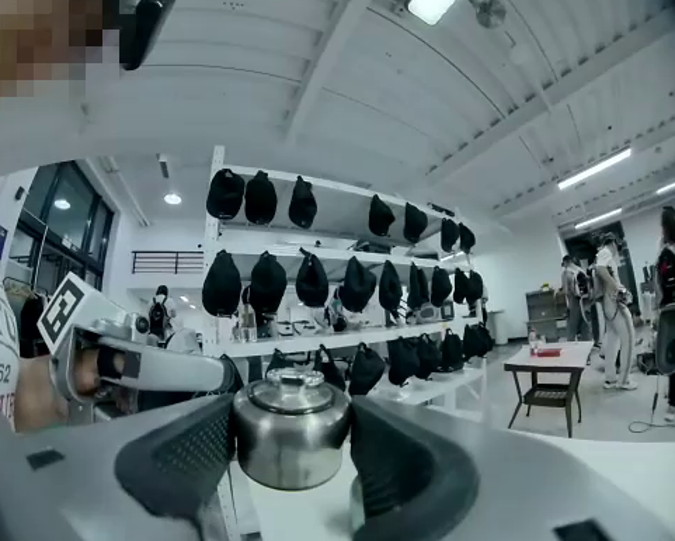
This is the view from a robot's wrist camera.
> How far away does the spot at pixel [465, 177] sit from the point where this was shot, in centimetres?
287.1 centimetres
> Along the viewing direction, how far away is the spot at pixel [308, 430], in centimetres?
8.1 centimetres
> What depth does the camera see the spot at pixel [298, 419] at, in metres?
0.082 metres
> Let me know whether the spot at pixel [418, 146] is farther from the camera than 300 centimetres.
nope
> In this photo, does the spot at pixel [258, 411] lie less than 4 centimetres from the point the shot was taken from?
nope
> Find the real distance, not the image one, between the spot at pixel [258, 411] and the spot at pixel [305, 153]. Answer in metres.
2.473 metres
